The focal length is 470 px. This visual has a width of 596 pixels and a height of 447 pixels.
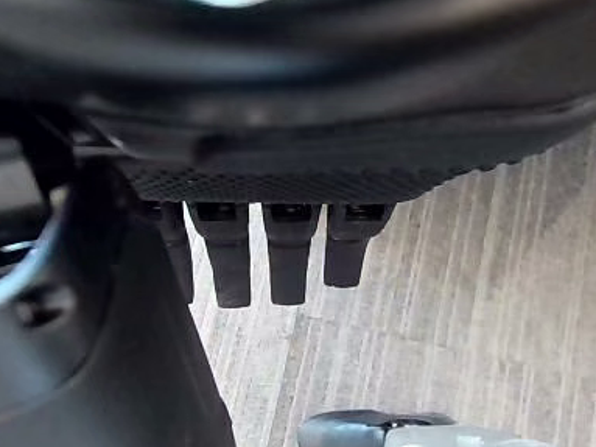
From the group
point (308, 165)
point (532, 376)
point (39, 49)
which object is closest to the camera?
point (39, 49)

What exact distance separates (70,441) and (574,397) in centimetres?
63.4

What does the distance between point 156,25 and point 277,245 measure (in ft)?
0.350

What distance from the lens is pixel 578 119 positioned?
2.41 inches

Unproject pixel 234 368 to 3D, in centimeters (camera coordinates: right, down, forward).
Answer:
(-7.9, 18.0, 56.7)

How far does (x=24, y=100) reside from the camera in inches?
1.84

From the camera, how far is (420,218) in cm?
59.9

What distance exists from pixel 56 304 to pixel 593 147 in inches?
27.74

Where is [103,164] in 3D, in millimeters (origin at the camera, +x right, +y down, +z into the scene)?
(-24, -7, 57)

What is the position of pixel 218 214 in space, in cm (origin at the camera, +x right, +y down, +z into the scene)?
(-2.1, -0.2, 12.4)

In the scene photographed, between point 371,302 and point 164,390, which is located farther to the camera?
point 371,302

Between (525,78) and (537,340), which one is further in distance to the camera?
(537,340)

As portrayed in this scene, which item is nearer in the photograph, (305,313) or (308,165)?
(308,165)

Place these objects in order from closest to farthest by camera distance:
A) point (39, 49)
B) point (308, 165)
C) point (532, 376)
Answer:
point (39, 49)
point (308, 165)
point (532, 376)

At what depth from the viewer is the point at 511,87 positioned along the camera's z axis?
54mm

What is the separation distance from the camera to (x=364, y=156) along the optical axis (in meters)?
0.065

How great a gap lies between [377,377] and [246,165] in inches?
21.15

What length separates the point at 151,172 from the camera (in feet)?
0.235

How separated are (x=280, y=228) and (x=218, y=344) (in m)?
0.471

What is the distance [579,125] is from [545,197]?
1.990 feet

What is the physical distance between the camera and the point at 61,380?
0.044 m

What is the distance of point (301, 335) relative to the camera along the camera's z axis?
56.9 centimetres

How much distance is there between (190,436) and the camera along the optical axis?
65 millimetres
